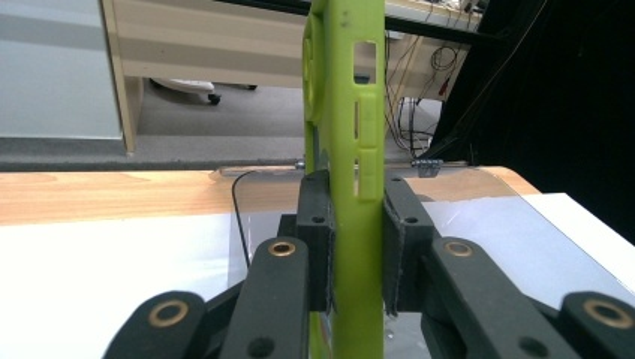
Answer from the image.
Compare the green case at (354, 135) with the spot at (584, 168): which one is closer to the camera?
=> The green case at (354, 135).
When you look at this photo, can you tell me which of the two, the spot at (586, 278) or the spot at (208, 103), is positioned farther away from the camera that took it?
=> The spot at (208, 103).
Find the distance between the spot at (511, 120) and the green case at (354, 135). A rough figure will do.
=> 1.6 meters.
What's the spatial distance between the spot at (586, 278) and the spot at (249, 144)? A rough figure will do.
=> 1.5 meters.
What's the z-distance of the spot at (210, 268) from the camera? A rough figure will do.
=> 0.3 meters.
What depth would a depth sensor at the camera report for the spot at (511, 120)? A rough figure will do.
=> 1.4 meters.
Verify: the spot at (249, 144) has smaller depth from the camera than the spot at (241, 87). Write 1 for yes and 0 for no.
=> 1
